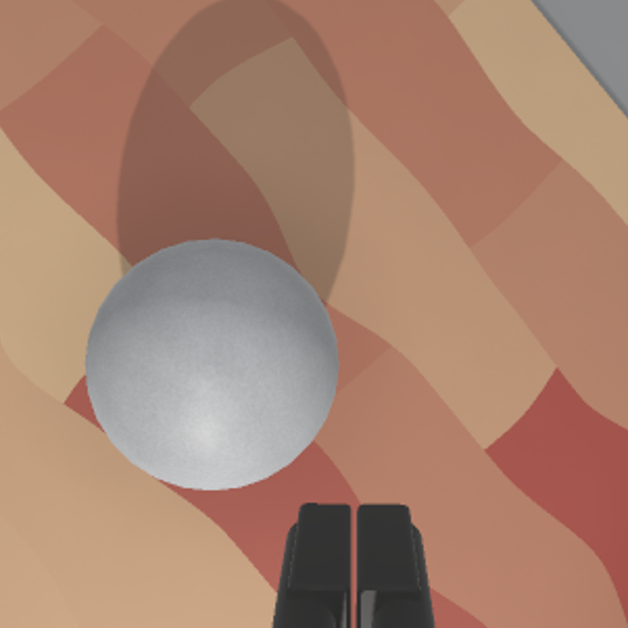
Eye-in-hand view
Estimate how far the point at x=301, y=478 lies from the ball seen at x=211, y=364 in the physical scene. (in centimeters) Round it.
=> 8
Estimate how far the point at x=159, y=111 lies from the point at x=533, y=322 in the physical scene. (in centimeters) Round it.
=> 13
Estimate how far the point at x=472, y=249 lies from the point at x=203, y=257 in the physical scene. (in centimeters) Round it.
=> 10
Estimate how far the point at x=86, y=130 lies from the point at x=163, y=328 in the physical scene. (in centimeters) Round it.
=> 9
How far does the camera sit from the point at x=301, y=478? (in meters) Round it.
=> 0.27
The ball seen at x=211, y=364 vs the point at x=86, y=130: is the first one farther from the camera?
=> No.
